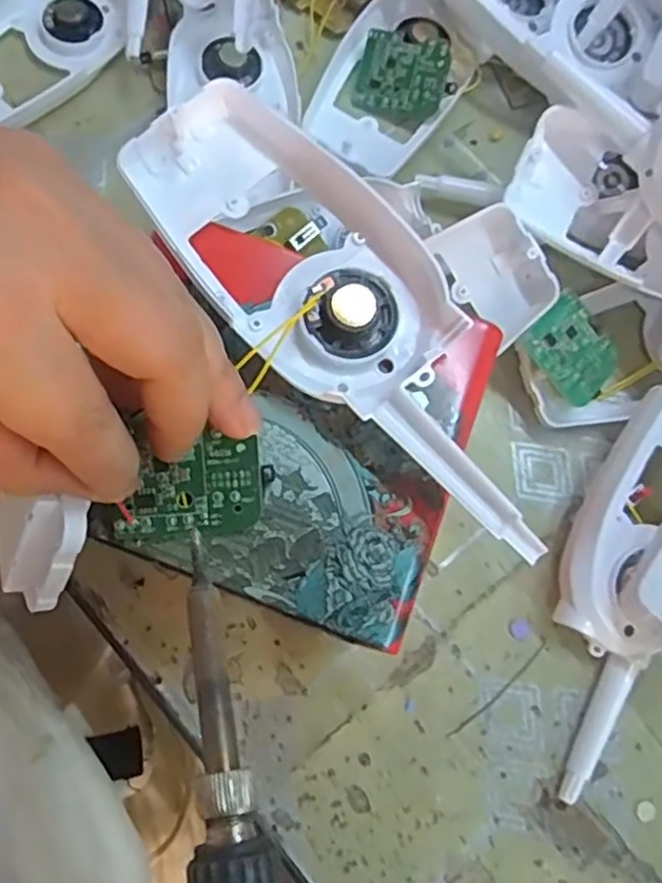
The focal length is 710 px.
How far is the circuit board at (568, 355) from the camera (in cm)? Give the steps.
Edges: (537, 320), (600, 394)
Real size ≈ 4.1 cm
Apparent size = sqrt((600 - 537)^2 + (394 - 320)^2) = 97 px
Depth = focal length * real size / apparent size = 710 * 4.1 / 97 = 30.0 cm
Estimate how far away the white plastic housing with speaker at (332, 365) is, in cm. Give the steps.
Edges: (125, 146), (546, 552)
Real size ≈ 17.7 cm
Apparent size = sqrt((546 - 125)^2 + (552 - 146)^2) = 585 px
Depth = focal length * real size / apparent size = 710 * 17.7 / 585 = 21.5 cm
